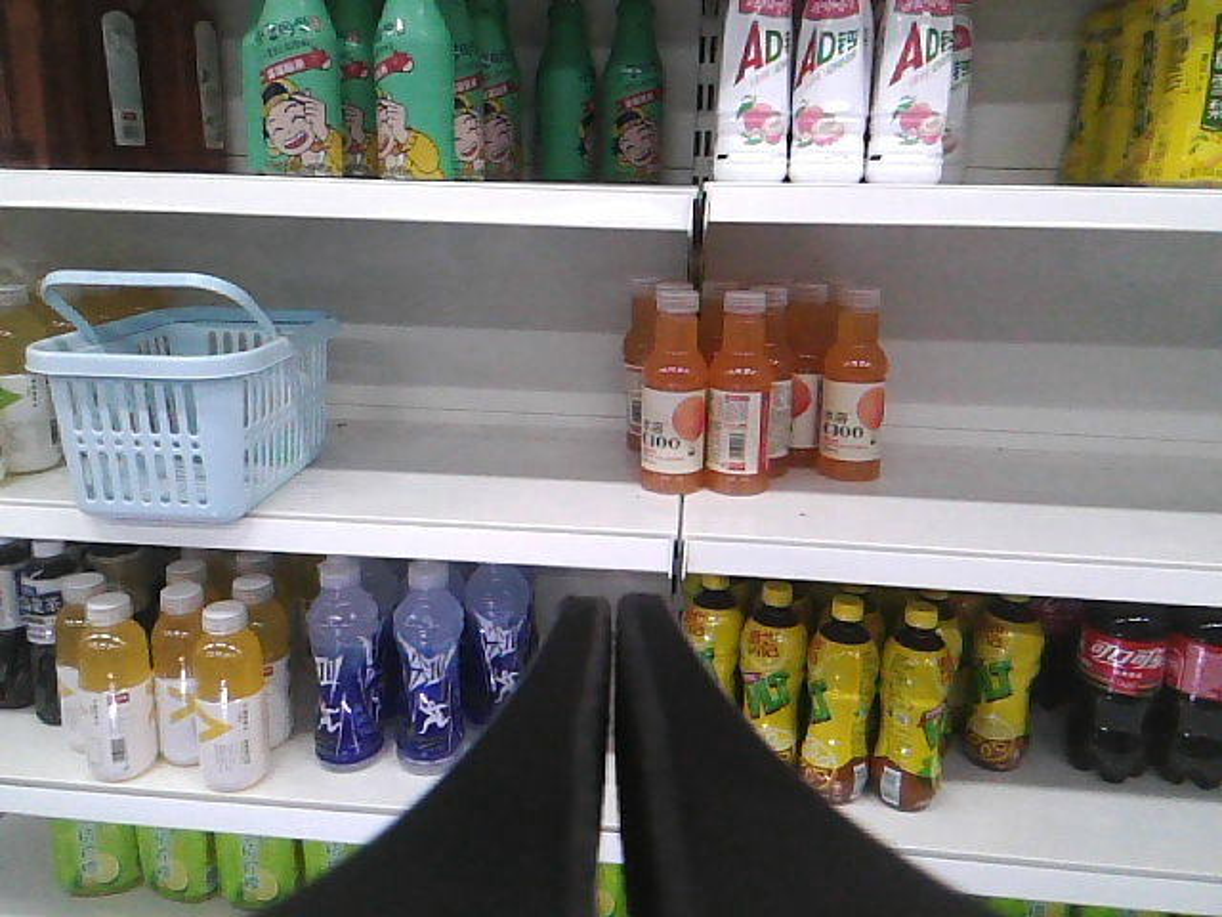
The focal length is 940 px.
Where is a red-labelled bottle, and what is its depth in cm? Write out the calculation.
Position in the image: (676, 373)
Opposite edges: (670, 491), (678, 291)
Apparent span = sqrt((678 - 670)^2 + (491 - 291)^2) = 200 px
True span: about 19.4 cm
Depth = focal length * true span / apparent span = 940 * 19.4 / 200 = 91.2 cm
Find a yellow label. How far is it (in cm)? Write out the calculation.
Position in the image: (774, 650)
Opposite edges: (743, 690), (800, 690)
Apparent span = 800 - 743 = 57 px
True span: about 5.6 cm
Depth = focal length * true span / apparent span = 940 * 5.6 / 57 = 92.4 cm
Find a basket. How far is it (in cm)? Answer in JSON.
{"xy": [188, 409], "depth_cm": 78.9}
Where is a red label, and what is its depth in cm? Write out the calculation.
Position in the image: (1127, 667)
Opposite edges: (1114, 692), (1126, 640)
Apparent span = sqrt((1126 - 1114)^2 + (692 - 640)^2) = 53 px
True span: about 5.5 cm
Depth = focal length * true span / apparent span = 940 * 5.5 / 53 = 97.5 cm
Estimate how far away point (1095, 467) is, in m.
1.035
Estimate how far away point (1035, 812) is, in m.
0.926
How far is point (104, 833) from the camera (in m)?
1.115
